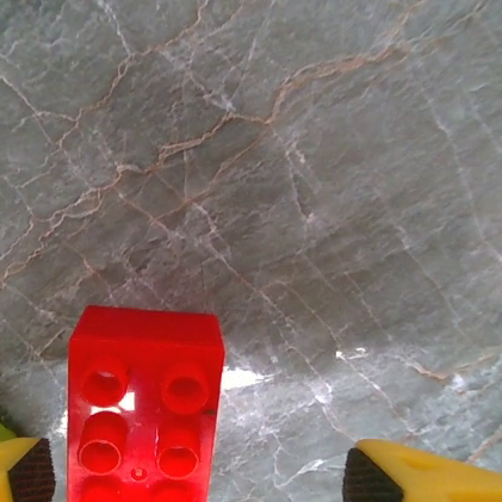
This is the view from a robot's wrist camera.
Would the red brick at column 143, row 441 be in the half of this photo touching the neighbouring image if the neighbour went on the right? no
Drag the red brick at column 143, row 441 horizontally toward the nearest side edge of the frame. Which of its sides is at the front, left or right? left
